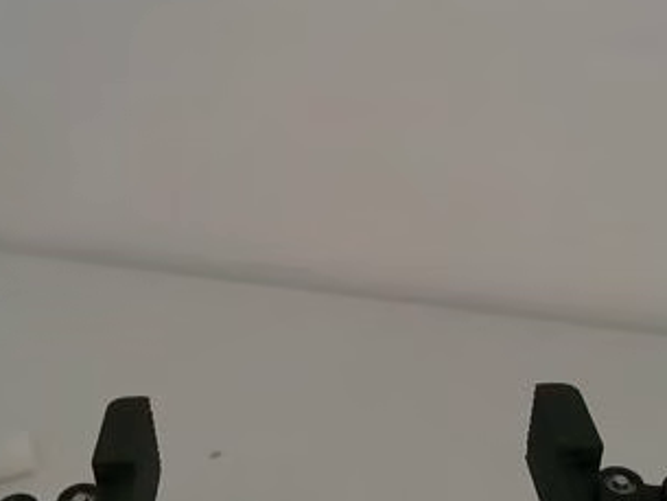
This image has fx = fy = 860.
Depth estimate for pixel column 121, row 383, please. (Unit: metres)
The camera is 0.406 metres from pixel column 121, row 383.
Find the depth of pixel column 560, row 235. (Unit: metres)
It's roughly 0.454 metres from the lens.
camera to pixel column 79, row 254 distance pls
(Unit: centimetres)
Roughly 51.6 centimetres.
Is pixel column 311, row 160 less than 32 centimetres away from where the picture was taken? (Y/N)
N.
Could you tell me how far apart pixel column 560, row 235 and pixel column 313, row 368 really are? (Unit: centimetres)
Roughly 14.7 centimetres in a straight line.
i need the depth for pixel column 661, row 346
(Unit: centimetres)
That's 46.0 centimetres.
